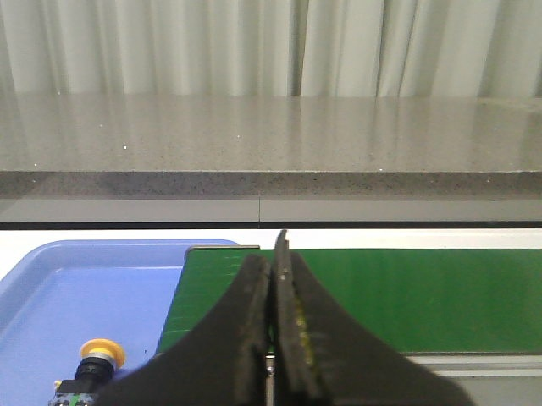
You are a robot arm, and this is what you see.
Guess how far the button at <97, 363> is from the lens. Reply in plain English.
Around 35.0 cm.
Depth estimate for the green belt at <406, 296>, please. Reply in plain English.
Around 37.8 cm.
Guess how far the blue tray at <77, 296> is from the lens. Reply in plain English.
47.8 cm or so.
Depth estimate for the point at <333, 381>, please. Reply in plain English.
6.1 cm.
